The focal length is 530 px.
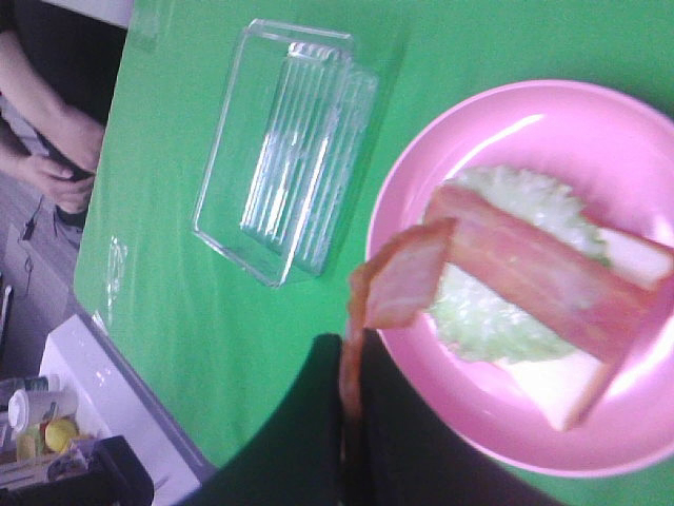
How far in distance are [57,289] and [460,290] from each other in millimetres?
2730

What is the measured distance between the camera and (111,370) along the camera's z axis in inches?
48.13

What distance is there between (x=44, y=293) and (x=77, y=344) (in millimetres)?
1648

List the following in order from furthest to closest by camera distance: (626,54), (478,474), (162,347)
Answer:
(162,347)
(626,54)
(478,474)

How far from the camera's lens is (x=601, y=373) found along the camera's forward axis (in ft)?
0.860

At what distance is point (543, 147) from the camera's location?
31.3 cm

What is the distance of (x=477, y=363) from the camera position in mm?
317

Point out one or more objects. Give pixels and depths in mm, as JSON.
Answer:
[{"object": "lettuce", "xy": [493, 314], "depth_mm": 296}]

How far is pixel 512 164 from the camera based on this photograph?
0.324 metres

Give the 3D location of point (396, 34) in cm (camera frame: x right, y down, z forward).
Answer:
(4.4, -14.8, 39.0)

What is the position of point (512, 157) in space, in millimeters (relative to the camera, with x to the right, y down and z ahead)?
(108, -47, 325)

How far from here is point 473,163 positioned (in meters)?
0.336

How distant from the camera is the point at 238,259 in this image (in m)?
0.428

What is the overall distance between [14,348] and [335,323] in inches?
124.85

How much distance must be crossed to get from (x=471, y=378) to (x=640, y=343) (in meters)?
0.094

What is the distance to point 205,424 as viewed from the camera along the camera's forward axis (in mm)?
520

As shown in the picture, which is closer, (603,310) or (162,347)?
(603,310)

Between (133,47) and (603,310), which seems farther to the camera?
(133,47)
